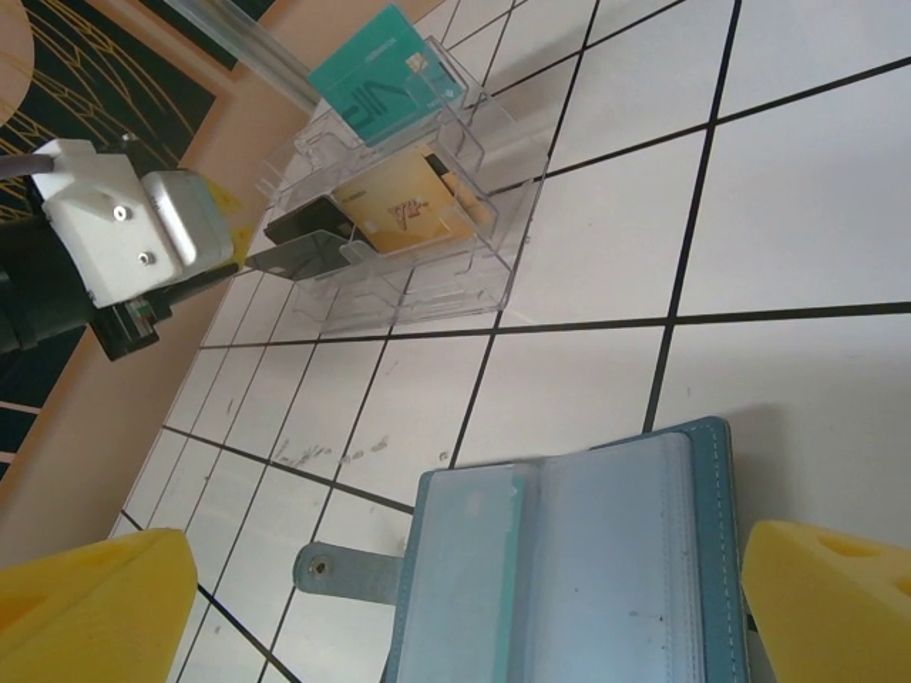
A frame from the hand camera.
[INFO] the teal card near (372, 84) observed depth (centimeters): 30.7
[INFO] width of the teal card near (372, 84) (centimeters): 5.2
